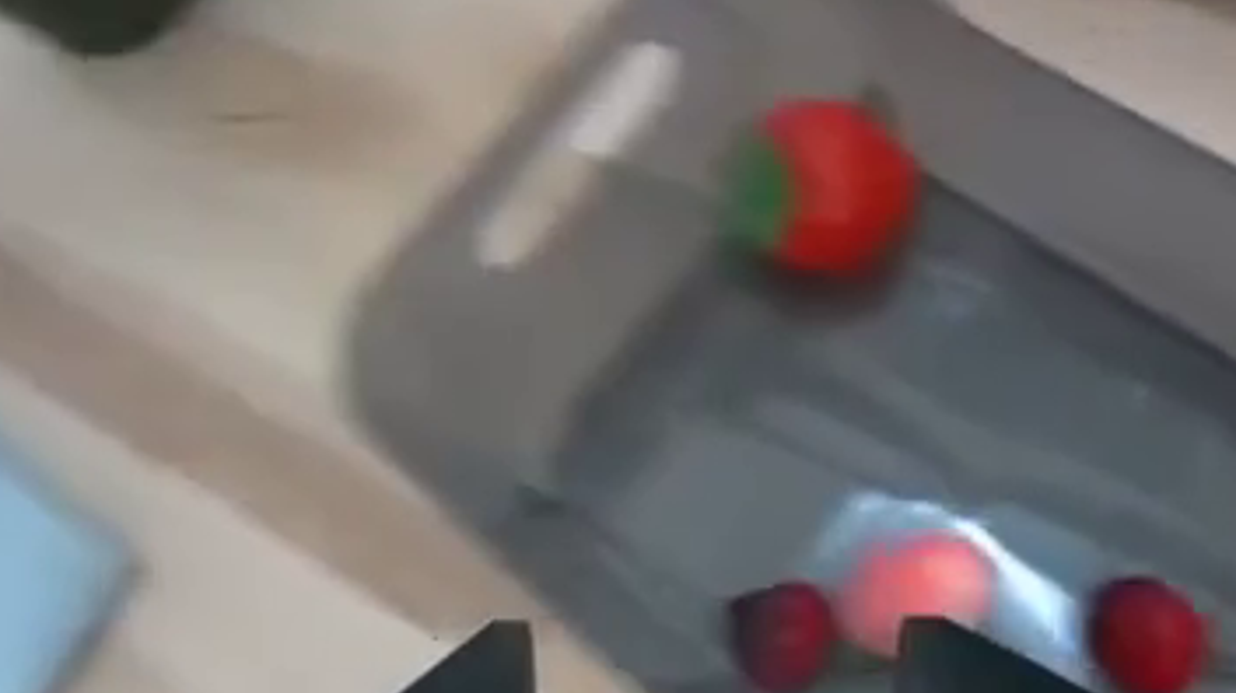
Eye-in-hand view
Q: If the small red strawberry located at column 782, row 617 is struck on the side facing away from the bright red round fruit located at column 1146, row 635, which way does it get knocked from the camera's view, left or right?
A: right
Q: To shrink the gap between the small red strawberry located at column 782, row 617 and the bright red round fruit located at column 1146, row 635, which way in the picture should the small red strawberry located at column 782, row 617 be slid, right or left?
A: right
